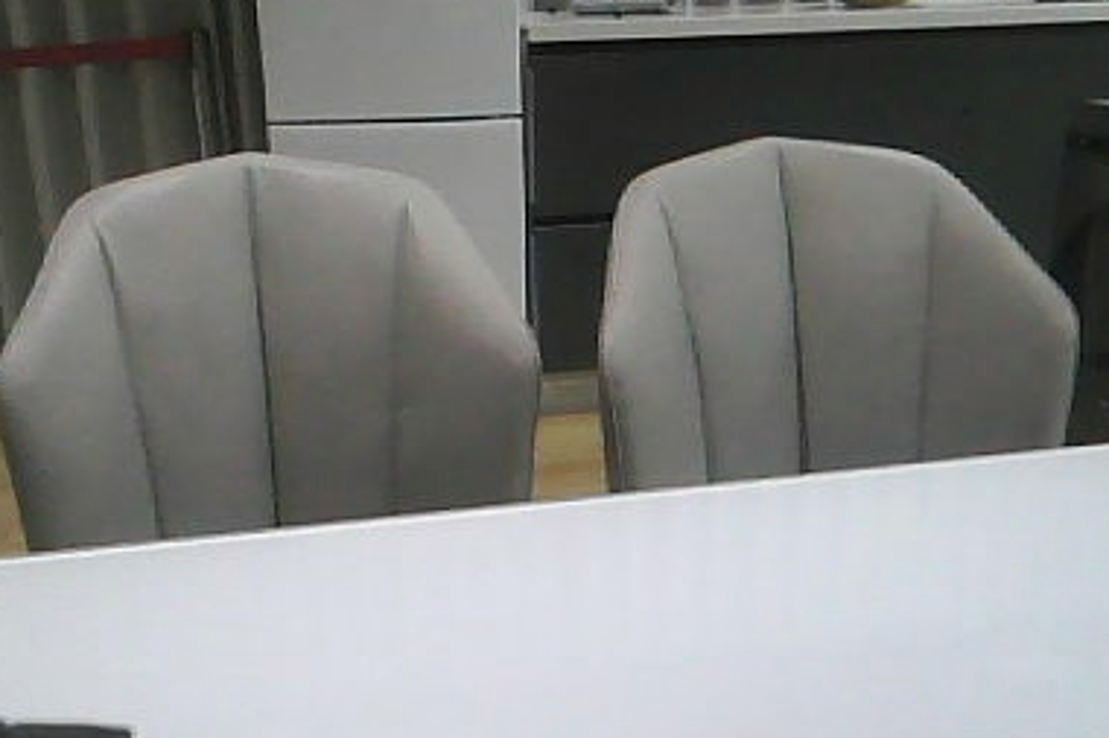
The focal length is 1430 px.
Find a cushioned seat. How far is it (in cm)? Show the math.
Pixel: (261, 342)
Opposite edges: (1, 367), (518, 313)
Size in the image = √((518 − 1)² + (367 − 313)²) = 520 px
Actual size ≈ 42.2 cm
Depth = focal length × actual size ÷ size in the image = 1430 × 42.2 ÷ 520 = 116.1 cm
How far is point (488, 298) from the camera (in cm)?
124.9
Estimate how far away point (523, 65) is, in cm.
278.1
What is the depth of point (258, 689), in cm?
72.8
